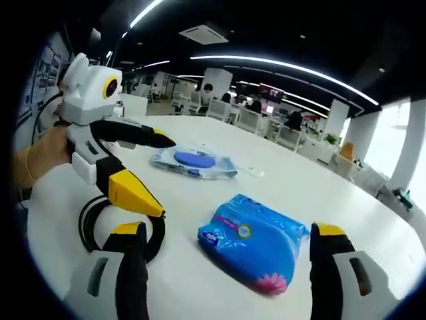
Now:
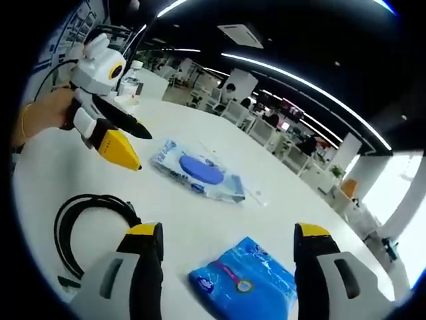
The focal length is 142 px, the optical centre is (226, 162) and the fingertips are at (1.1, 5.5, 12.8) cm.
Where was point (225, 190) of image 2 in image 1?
[218, 170]
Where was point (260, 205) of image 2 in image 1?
[255, 177]
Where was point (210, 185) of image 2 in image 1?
[204, 168]
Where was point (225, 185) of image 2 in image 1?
[217, 166]
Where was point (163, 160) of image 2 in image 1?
[160, 158]
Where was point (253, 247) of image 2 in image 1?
[246, 199]
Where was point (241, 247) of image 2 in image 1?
[234, 200]
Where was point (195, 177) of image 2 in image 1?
[190, 165]
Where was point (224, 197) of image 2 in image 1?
[219, 176]
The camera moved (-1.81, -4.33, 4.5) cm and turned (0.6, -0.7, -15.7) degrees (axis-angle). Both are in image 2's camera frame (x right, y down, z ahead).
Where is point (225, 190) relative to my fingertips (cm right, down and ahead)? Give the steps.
In image 1: (218, 170)
Lens distortion: small
With the camera's turn undone = (218, 170) rotated by (-0.6, 0.7, 15.7) degrees = (218, 169)
Parallax in y = 169 - 190 = -21 px
Pixels from centre = 169 - 162 = 7 px
Depth = (focal length · move down - pixels from centre · move ahead) / parallax = (142 · (-4.33) - 7 · 4.5) / (-21) = (-614.86 - 31.5) / (-21) = -646.36 / (-21) = 30.8 cm
Right of the camera = (x - centre x) · depth / focal length = (225 - 226) · 30.8 / 142 = -0.2 cm
Down from the camera = (y - centre y) · depth / focal length = (190 - 162) · 30.8 / 142 = 6.1 cm
From the fingertips = (right, down, depth) - fingertips = (-0.2, 6.1, 30.8) - (1.1, 5.5, 12.8) = (-1.3, 0.6, 18.0) cm
Between the fingers? no
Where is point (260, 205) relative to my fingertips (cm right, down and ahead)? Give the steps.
In image 1: (255, 177)
Lens distortion: too large to triangulate
Estimated depth ≈ 35.3 cm
Right of the camera ≈ 9.0 cm
Down from the camera ≈ 11.4 cm
From the fingertips = (right, down, depth) - fingertips = (9.0, 11.4, 35.3) - (1.1, 5.5, 12.8) = (7.9, 5.9, 22.5) cm
Between the fingers? no
